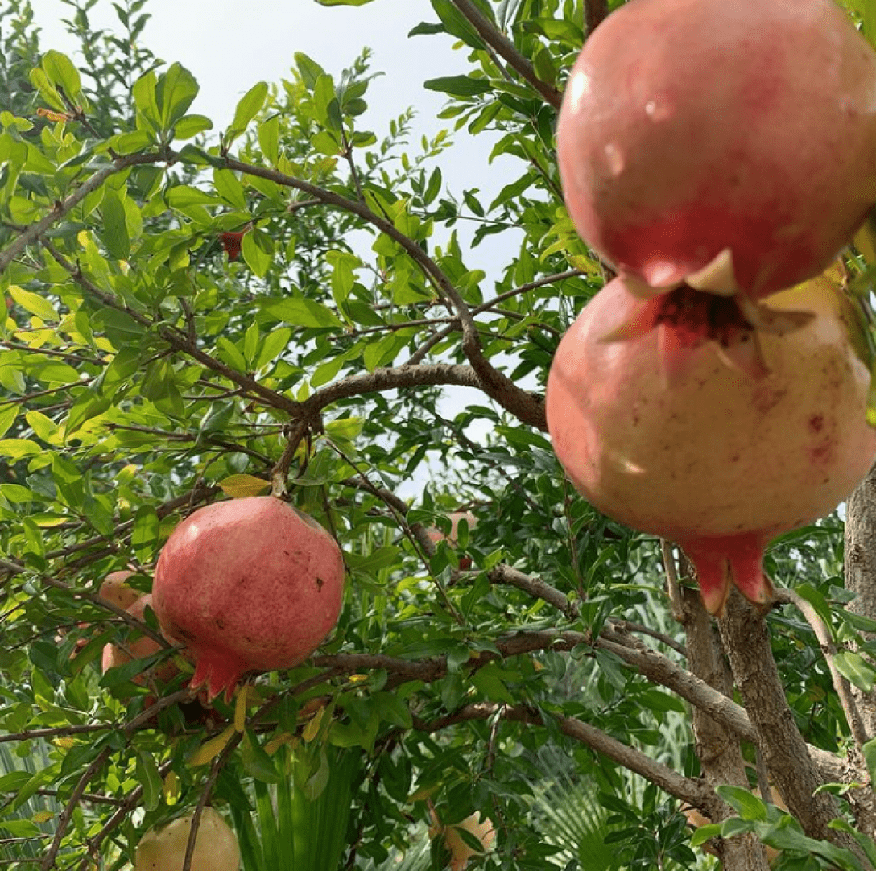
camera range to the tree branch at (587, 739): 123.5cm
